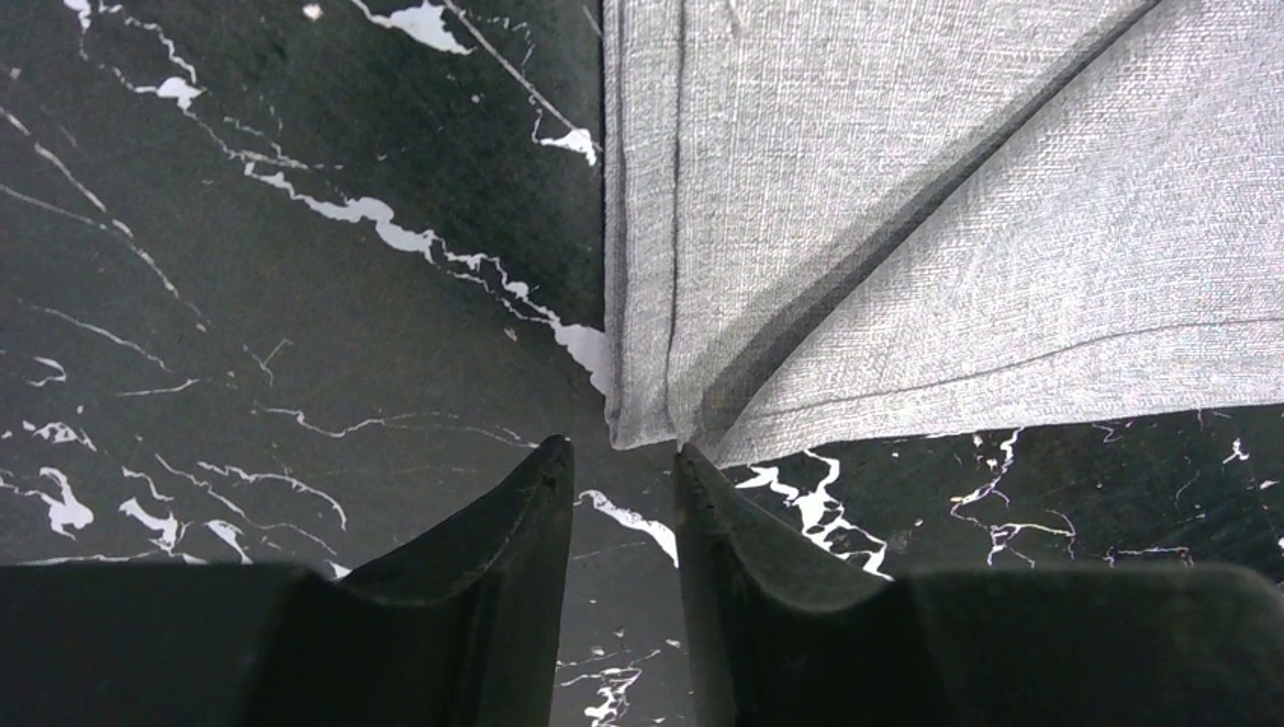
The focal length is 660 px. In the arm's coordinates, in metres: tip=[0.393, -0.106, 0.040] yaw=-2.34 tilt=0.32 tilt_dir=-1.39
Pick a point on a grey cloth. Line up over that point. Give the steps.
Grey cloth: at (947, 193)
Spot straight below the gripper: (604, 392)
Offset right in the picture: about 0.082 m
Offset up in the picture: about 0.047 m
Picture right, in the arm's axes = (cos(yaw), sin(yaw)) = (cos(-2.34), sin(-2.34)) = (-0.696, -0.718)
Picture up, in the arm's axes = (-sin(yaw), cos(yaw)) = (0.718, -0.696)
Move = offset right * picture right + offset up * picture up = 0.082 * (-0.696, -0.718) + 0.047 * (0.718, -0.696) = (-0.023, -0.092) m
Target = tip + move = (0.393, -0.106) + (-0.023, -0.092) = (0.370, -0.198) m
Length of the move = sqrt((-0.023)^2 + (-0.092)^2) = 0.095 m
Already lined up (within 0.02 m)? 0.095 >= 0.02, so no
